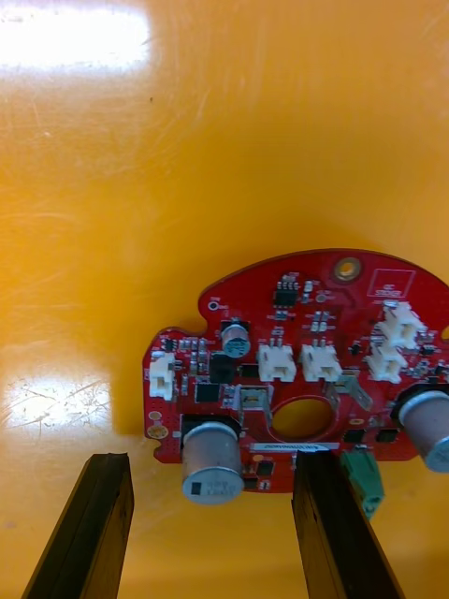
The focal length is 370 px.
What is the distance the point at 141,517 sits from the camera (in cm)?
12.6

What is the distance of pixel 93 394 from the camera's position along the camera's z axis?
0.346 ft

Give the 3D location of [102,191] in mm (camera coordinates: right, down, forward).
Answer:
(-26, -23, 85)

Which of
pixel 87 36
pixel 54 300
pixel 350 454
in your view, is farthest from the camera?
pixel 350 454

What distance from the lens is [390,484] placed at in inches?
5.13

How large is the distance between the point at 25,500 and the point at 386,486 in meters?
0.124

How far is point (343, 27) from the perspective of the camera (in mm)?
77

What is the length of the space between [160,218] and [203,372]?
4.1 centimetres

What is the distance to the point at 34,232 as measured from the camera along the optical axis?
8.8 cm

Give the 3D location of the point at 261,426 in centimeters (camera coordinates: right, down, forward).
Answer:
(1.3, 4.0, 10.7)

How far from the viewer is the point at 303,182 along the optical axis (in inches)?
3.49

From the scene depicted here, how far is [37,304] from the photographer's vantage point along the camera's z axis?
94mm

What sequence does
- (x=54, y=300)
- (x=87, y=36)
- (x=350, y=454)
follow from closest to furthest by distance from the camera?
(x=87, y=36) < (x=54, y=300) < (x=350, y=454)

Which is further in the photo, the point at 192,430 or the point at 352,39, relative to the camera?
the point at 192,430

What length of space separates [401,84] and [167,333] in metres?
0.079

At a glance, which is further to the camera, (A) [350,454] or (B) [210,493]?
(A) [350,454]

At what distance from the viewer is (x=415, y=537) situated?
14.3cm

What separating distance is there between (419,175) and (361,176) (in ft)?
0.049

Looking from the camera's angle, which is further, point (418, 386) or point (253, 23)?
point (418, 386)

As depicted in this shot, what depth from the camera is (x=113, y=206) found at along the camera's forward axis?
0.087 meters

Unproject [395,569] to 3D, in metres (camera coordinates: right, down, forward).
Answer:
(0.074, 0.114, 0.149)

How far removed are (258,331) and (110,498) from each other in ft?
0.175

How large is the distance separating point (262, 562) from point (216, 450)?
8.1 cm
